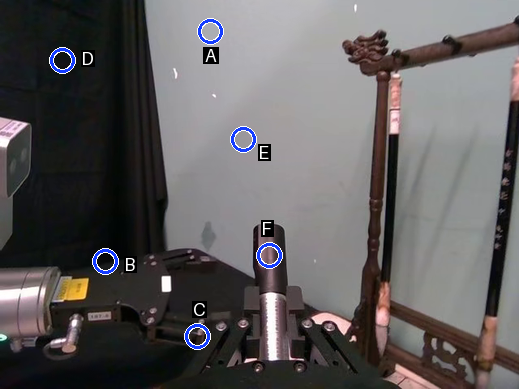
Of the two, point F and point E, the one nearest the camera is point F.
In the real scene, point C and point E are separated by 445 mm, point to point.
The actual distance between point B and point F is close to 896 mm.
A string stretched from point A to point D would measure 397 mm.
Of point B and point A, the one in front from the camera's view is point A.
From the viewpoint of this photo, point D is 795 mm away.
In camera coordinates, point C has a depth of 267 mm.
